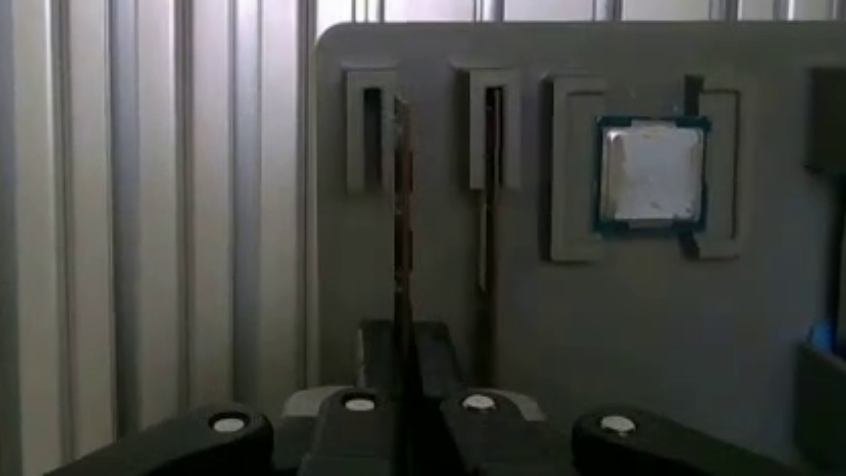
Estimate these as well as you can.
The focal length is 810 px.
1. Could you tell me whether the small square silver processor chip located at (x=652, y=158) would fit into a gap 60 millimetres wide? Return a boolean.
true
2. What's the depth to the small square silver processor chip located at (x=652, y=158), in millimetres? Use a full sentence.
The small square silver processor chip located at (x=652, y=158) lies at roughly 246 millimetres from the camera.
